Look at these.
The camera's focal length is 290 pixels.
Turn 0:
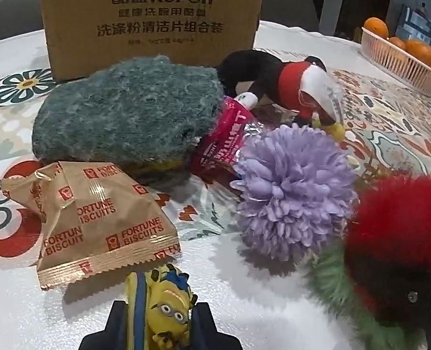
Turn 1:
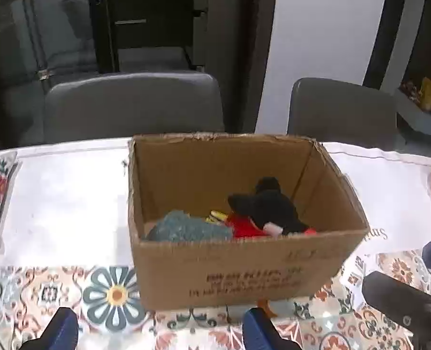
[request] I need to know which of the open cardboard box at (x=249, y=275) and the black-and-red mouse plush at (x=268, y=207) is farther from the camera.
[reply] the black-and-red mouse plush
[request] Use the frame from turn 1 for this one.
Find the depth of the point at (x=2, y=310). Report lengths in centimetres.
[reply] 28.1 centimeters
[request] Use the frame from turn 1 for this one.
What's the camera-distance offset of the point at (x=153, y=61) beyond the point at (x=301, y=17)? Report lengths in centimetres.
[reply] 169.4 centimeters
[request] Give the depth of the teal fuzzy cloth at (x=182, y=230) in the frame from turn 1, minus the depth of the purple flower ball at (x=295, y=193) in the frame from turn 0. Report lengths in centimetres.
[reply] 24.5 centimeters
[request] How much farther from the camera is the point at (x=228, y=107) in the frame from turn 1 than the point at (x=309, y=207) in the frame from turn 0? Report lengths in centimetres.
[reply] 167.1 centimeters
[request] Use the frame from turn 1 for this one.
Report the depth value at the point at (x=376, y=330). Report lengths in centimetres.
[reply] 33.4 centimeters
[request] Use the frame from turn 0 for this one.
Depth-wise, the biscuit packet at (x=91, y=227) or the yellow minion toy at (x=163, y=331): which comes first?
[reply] the yellow minion toy
